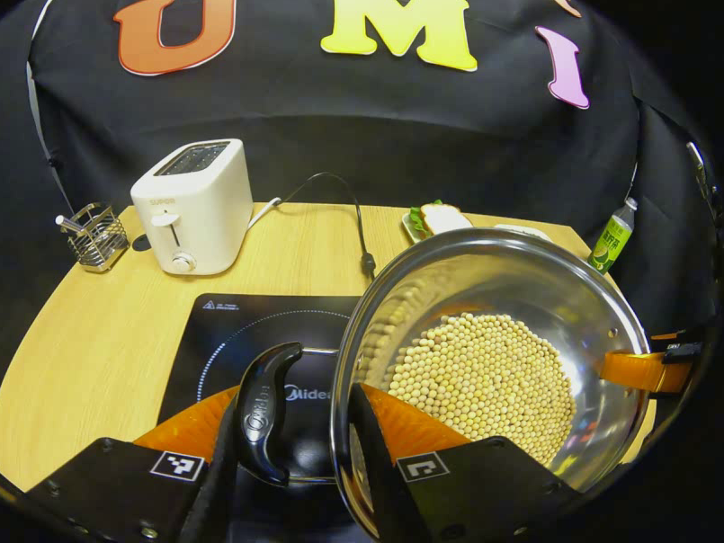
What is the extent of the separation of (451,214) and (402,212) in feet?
0.34

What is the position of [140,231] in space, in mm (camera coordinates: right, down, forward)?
(-407, -86, 414)

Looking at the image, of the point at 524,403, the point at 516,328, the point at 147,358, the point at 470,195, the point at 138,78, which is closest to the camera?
the point at 524,403

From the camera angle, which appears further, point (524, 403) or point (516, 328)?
point (516, 328)

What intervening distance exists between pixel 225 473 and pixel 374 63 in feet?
2.11

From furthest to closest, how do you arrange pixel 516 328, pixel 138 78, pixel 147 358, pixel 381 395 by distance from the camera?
pixel 138 78, pixel 147 358, pixel 516 328, pixel 381 395

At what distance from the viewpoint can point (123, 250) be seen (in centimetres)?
36.3

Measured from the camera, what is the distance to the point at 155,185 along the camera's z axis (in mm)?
259

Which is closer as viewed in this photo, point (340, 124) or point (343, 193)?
point (340, 124)

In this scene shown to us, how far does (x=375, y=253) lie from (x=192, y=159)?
0.32 metres

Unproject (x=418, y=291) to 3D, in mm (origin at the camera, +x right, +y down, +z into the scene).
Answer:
(37, 15, 186)

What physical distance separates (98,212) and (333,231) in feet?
1.37

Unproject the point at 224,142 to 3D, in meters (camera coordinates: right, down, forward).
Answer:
(-0.214, -0.241, 0.383)

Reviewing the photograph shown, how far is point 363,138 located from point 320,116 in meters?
0.10

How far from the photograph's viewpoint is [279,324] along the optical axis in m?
0.27

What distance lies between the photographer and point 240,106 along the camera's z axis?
1.404 ft

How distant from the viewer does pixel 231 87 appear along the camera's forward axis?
0.39 metres

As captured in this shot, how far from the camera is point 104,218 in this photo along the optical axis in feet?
0.99

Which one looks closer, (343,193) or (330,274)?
(330,274)

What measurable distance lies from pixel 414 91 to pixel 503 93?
0.751 ft

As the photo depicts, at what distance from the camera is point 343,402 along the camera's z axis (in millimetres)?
109

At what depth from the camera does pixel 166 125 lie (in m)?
0.40

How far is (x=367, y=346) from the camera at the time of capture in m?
0.16
